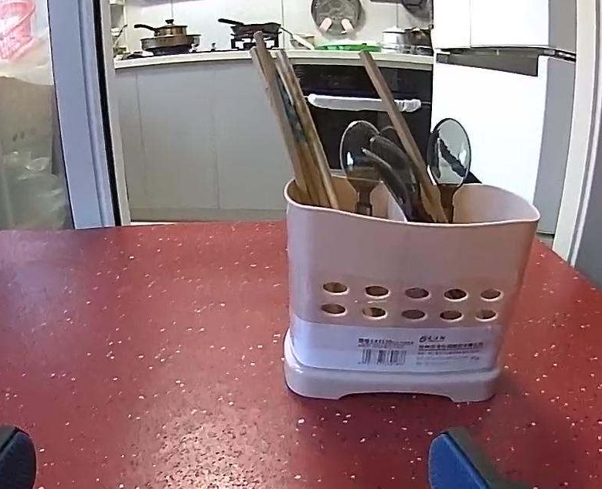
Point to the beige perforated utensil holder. (x=409, y=299)
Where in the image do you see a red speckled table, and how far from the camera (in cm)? (x=150, y=461), 25 cm
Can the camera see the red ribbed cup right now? no
